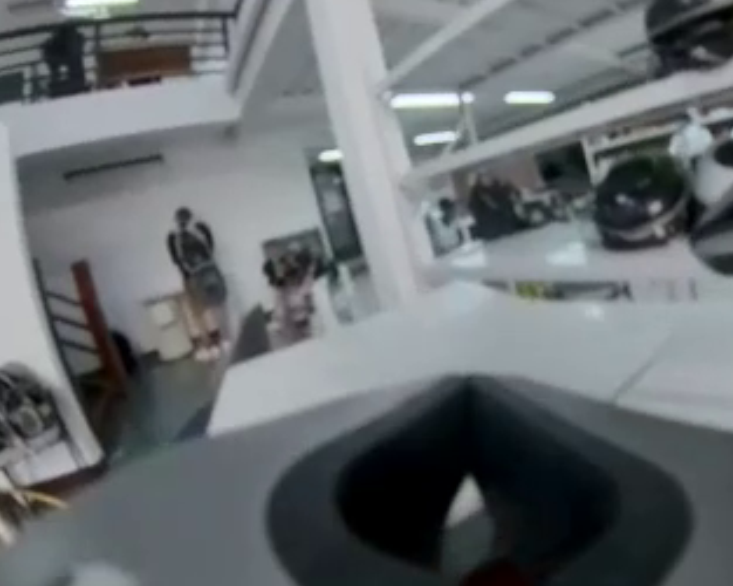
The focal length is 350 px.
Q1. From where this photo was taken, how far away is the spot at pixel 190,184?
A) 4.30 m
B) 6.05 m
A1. A

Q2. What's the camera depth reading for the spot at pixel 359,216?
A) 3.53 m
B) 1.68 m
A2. B

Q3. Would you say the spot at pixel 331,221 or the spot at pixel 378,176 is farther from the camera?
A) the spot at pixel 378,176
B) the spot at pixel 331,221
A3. B

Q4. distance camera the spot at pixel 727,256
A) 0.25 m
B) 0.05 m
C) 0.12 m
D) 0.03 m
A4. C

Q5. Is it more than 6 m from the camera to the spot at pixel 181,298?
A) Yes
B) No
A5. B

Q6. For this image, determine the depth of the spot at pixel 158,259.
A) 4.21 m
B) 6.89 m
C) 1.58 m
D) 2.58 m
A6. A

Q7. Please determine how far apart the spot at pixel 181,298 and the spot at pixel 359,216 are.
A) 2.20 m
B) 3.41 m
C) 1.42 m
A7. B

